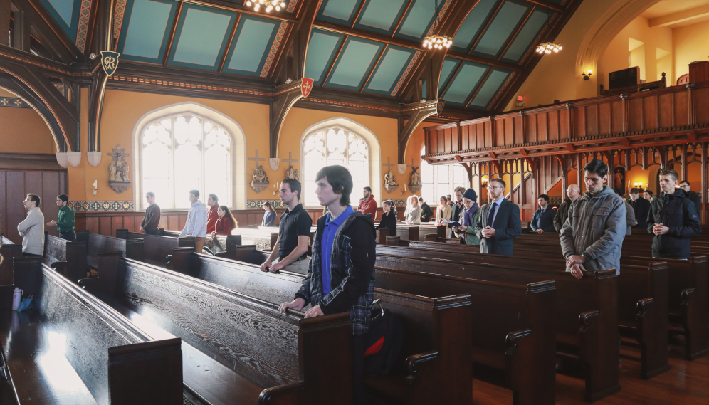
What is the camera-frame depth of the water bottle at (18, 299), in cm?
410.5
